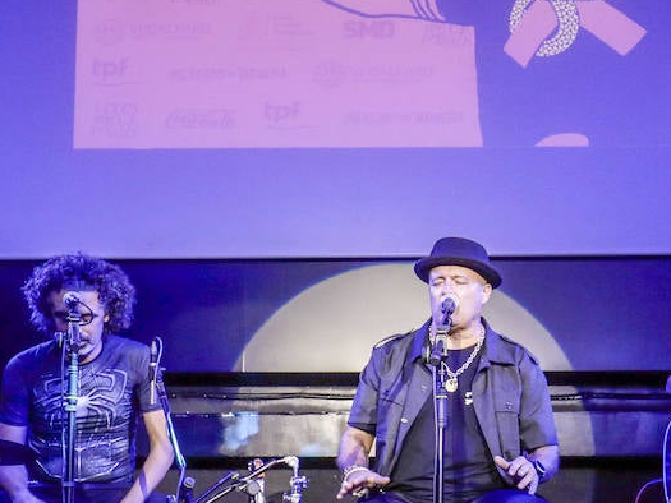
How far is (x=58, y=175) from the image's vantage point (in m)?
4.95

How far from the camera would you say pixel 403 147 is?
4891mm

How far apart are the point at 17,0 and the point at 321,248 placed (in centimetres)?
165

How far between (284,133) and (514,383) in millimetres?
1581

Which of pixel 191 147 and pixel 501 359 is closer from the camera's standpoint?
pixel 501 359

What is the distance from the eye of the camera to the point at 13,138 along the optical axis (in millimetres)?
4961

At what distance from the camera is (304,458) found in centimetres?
516

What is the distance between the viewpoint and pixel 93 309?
4.10 metres

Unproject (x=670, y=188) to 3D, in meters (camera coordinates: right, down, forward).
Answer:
(1.33, -0.25, 4.87)

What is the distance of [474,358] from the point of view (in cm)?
394

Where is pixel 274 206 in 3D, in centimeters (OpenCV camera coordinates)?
(-25, -18, 492)

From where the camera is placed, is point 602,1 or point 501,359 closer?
point 501,359

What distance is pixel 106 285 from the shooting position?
428 centimetres

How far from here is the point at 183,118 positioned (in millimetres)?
4926

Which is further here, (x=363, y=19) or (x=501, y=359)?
(x=363, y=19)

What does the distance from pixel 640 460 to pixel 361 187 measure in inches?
65.1

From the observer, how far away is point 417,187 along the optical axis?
4891 millimetres

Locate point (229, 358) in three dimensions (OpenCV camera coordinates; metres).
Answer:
(-0.45, 0.46, 5.14)

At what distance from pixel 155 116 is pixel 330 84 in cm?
73

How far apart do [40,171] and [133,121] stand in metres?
0.44

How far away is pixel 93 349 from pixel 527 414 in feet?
4.82
